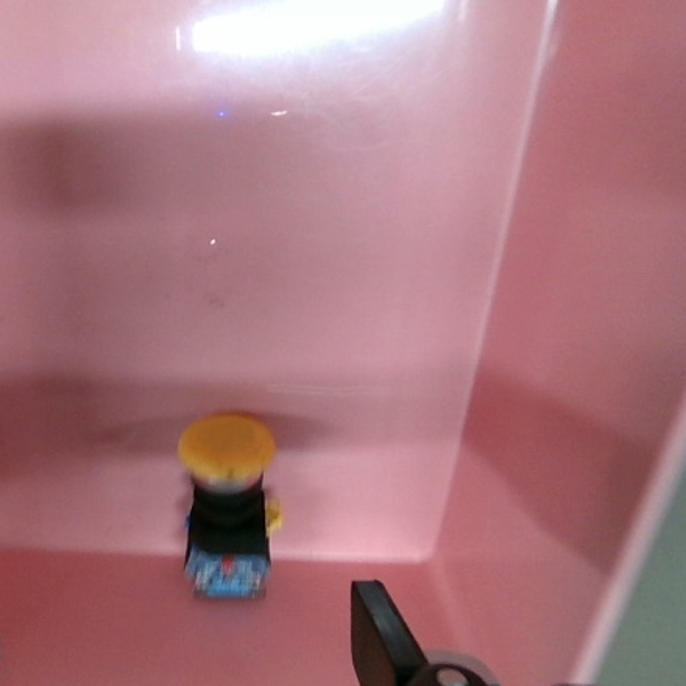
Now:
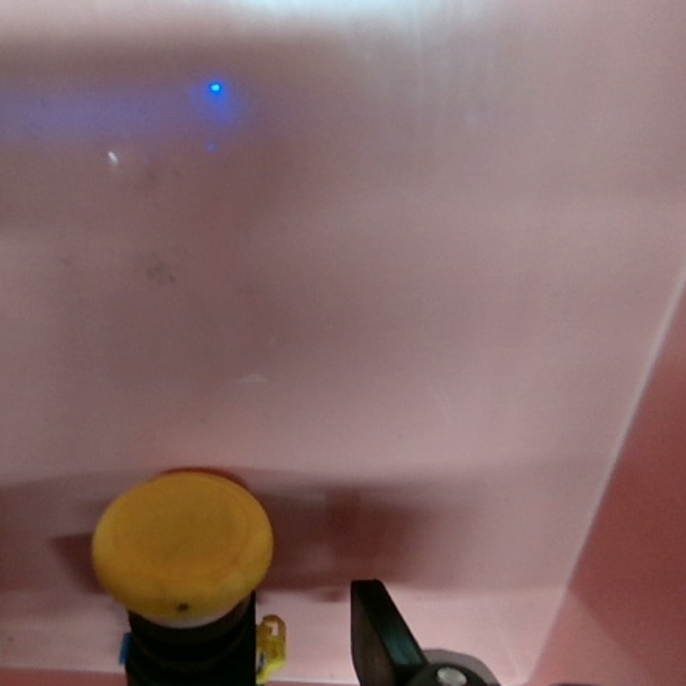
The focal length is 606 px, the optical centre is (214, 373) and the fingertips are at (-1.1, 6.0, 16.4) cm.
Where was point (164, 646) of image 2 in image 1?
[215, 506]
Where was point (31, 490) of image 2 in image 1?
[135, 427]
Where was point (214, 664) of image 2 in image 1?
[242, 522]
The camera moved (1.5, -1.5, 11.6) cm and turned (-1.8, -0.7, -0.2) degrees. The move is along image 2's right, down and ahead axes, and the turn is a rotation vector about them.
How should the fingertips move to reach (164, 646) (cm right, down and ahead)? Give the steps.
Same point in image 1: (215, 506)
Lens distortion: small
Without the rotation = (215, 506) rotated by (1.8, 0.7, 0.2) degrees = (222, 486)
Disparity in y = 486 - 646 = -160 px
Pixels from centre = 486 - 373 = 113 px
Depth = (focal length × move down - pixels from centre × move ahead) / disparity = (606 × (-1.5) - 113 × 11.6) / (-160) = (-909 - 1310.8) / (-160) = -2219.8 / (-160) = 13.9 cm
Right of the camera = (x - centre x) × depth / focal length = (164 - 214) × 13.9 / 606 = -1.1 cm
Down from the camera = (y - centre y) × depth / focal length = (646 - 373) × 13.9 / 606 = 6.3 cm
Offset = (right, down, depth) - fingertips = (-1.1, 6.3, 13.9) - (-1.1, 6.0, 16.4) = (0.0, 0.3, -2.5) cm
Between the fingers? maybe
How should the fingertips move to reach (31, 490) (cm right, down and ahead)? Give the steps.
Same point in image 1: (135, 427)
Lens distortion: small
Without the rotation = (135, 427) rotated by (1.8, 0.7, 0.2) degrees = (143, 408)
Disparity in x = 143 - 31 = 112 px
Pixels from centre = 143 - 214 = -71 px
Depth = (focal length × move right - pixels from centre × move ahead) / disparity = (606 × 1.5 - (-71) × 11.6) / 112 = (909 - (-823.6)) / 112 = 1732.6 / 112 = 15.5 cm
Right of the camera = (x - centre x) × depth / focal length = (31 - 214) × 15.5 / 606 = -4.7 cm
Down from the camera = (y - centre y) × depth / focal length = (490 - 373) × 15.5 / 606 = 3.0 cm
Offset = (right, down, depth) - fingertips = (-4.7, 3.0, 15.5) - (-1.1, 6.0, 16.4) = (-3.6, -3.0, -0.9) cm
Between the fingers? no
